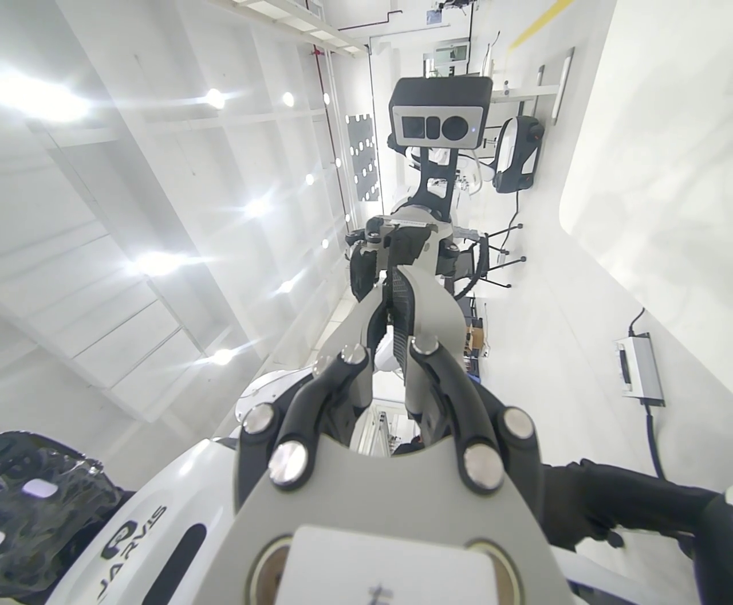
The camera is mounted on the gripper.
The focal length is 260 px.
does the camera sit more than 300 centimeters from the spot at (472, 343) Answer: Yep.
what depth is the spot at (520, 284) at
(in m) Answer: Around 2.750 meters.
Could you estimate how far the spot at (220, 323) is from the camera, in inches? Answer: Around 169.7 inches.
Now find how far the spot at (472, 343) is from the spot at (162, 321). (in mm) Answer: Around 4823 millimeters.
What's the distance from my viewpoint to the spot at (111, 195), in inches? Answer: Around 121.5 inches.
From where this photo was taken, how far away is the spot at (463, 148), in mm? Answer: Around 184 millimeters.
